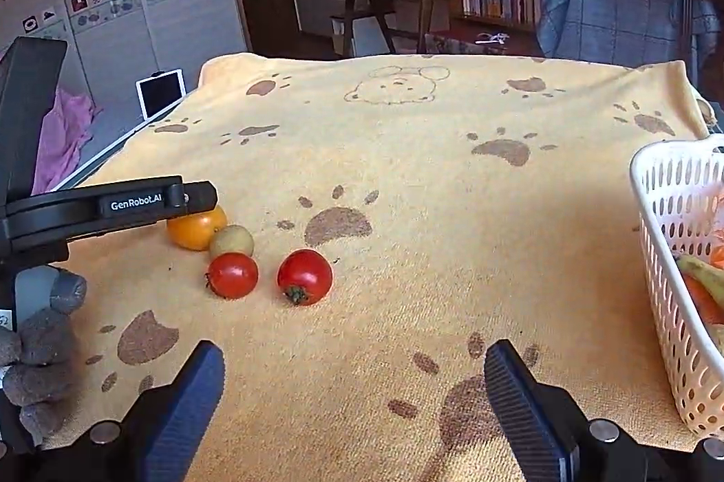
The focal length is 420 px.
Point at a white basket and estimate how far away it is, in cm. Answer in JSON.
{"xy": [685, 166], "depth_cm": 17.3}
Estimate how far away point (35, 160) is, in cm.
14.2
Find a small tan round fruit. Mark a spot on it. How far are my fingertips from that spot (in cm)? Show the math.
Where the fingertips would meet: pixel (354, 354), depth ≈ 12.9 cm
Small tan round fruit: pixel (235, 238), depth ≈ 25.2 cm
Forward = object depth - fingertip depth = 25.2 - 12.9 = 12.3 cm
Right of the fingertips ≈ -7.1 cm
Down from the fingertips ≈ -3.6 cm
Distance = √(forward² + right² + down²) = √(12.3² + (-7.1)² + (-3.6)²) = 14.7 cm
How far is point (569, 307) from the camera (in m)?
0.19
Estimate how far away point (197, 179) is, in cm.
35.4
